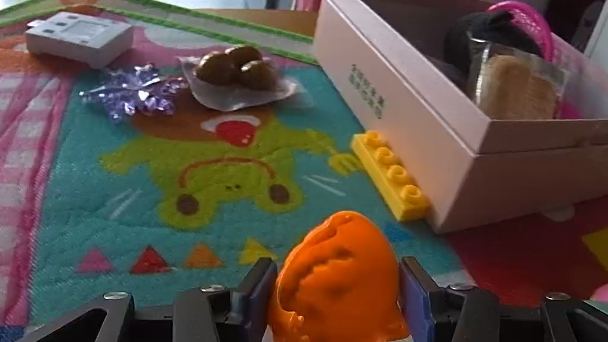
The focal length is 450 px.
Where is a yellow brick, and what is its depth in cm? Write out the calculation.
Location: (387, 177)
Edge pixels: (375, 186), (404, 166)
Size in pixels = √((404 − 375)² + (186 − 166)²) = 35 px
True size ≈ 1.9 cm
Distance from the camera = focal length × true size ÷ size in pixels = 450 × 1.9 ÷ 35 = 24.4 cm
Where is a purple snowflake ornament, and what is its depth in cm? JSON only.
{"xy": [132, 91], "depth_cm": 25.3}
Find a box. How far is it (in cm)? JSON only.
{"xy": [451, 150], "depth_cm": 19.8}
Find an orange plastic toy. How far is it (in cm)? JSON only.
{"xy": [339, 303], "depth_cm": 12.0}
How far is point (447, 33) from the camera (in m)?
0.340
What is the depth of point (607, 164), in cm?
24.6
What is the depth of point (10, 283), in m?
0.136
